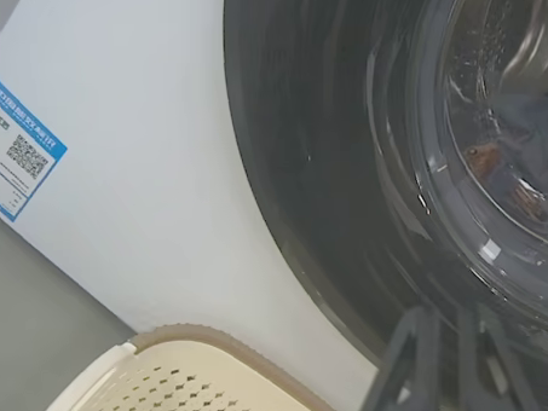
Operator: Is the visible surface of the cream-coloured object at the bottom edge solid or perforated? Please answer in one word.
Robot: Perforated
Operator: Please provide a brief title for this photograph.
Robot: Front-Loading Washing Machine and Basket
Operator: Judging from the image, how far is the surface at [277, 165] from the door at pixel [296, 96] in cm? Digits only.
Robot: 5.3
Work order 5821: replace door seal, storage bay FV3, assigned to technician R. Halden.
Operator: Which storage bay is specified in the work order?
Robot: The work order specifies storage bay FV3.
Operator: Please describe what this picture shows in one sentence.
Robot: The picture shows a close view of a white appliance with a large, dark, round door and a blue-and-white label, with part of a cream basket below and dark gripper fingers at the lower right.
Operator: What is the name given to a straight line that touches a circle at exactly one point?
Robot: A tangent
